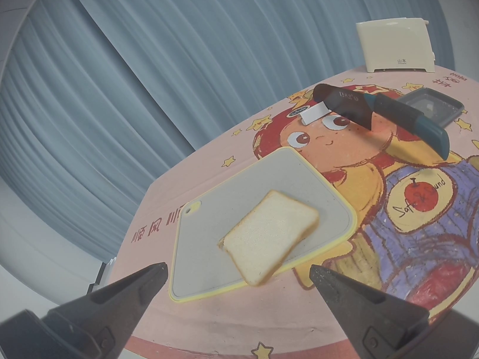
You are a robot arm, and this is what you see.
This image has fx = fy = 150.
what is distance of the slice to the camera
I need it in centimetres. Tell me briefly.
Measured from the camera, the slice is 16.5 cm away.
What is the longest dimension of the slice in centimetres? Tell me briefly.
The maximum extent of the slice is roughly 10.3 cm.
